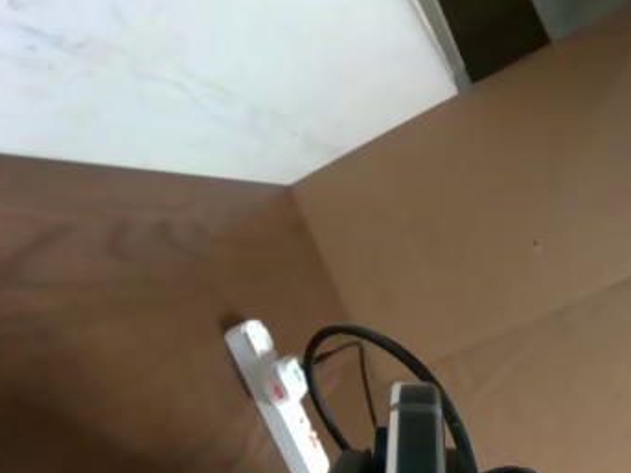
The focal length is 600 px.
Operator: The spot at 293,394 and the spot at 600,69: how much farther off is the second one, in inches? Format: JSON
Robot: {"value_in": 9}
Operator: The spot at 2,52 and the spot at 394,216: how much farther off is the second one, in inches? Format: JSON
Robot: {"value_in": 26}
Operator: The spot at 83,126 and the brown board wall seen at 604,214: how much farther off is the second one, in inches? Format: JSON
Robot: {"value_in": 15}
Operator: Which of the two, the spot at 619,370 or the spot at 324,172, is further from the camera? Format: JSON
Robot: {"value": "spot at 324,172"}
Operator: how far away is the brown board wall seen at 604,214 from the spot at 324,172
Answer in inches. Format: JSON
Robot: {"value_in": 20}
